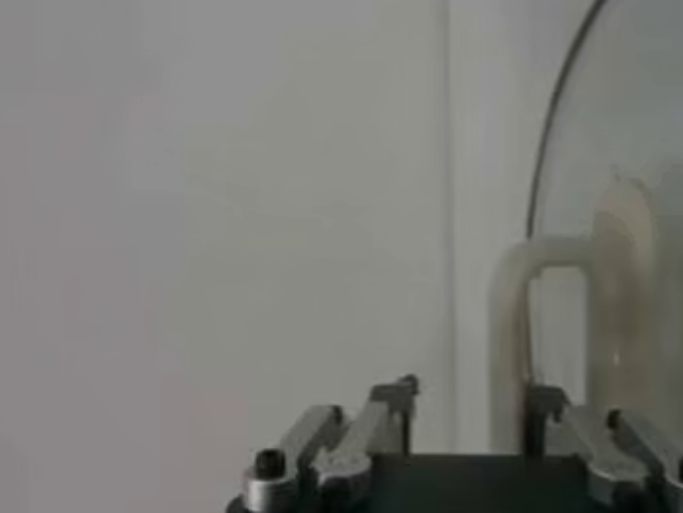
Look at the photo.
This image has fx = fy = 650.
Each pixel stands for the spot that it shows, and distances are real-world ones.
[INFO] d(the spot at x=69, y=455, the spot at x=255, y=502): 42.4 centimeters
[INFO] depth reading for the spot at x=40, y=120: 49.2 centimeters
[INFO] the spot at x=316, y=91 camera distance: 49.1 centimeters
[INFO] d(the spot at x=666, y=200, the spot at x=374, y=351): 31.5 centimeters
